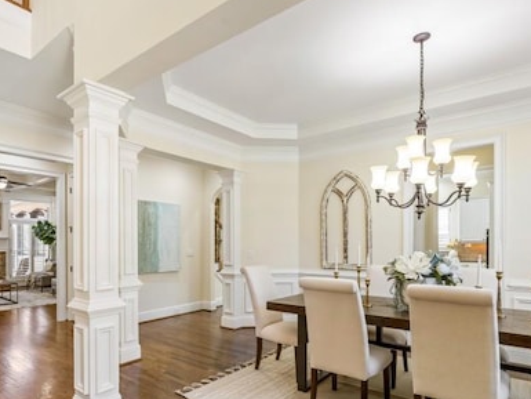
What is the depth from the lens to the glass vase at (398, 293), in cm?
280.3
